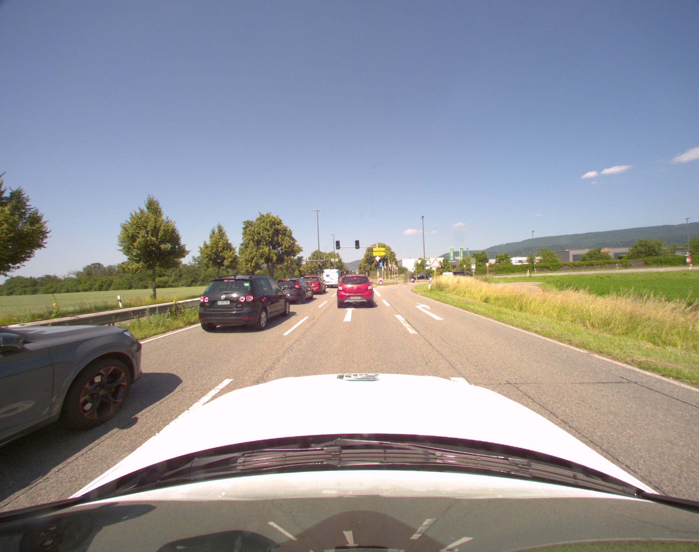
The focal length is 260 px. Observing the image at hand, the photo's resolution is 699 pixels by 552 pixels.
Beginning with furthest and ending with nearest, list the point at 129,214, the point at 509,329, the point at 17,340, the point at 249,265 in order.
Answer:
the point at 249,265
the point at 129,214
the point at 509,329
the point at 17,340

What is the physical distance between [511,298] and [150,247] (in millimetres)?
30896

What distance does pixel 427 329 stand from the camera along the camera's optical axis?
708 cm

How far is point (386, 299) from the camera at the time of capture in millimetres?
16262

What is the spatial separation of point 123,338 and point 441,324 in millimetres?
7111

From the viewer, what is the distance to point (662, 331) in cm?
601

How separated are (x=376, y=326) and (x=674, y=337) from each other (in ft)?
21.5

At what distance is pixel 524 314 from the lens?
9.32 m

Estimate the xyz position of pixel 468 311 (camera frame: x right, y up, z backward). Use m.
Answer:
(4.49, -1.43, -10.32)

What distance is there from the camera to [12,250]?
583 inches

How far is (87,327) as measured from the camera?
291 centimetres

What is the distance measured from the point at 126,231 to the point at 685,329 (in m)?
35.5

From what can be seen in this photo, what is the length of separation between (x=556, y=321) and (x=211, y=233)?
1656 inches

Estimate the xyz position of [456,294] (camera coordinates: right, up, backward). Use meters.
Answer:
(6.75, -1.31, -17.35)

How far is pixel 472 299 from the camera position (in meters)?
14.5

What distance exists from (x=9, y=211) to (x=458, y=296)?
26252mm

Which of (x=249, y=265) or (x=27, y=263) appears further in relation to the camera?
(x=249, y=265)

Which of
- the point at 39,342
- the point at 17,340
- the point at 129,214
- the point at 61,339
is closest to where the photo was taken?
the point at 17,340

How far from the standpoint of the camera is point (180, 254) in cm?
2801

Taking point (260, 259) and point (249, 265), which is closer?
point (249, 265)

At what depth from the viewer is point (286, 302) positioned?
9920mm

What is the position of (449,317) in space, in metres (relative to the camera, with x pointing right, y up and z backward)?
(3.26, -1.45, -8.96)

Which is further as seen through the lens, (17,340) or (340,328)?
(340,328)
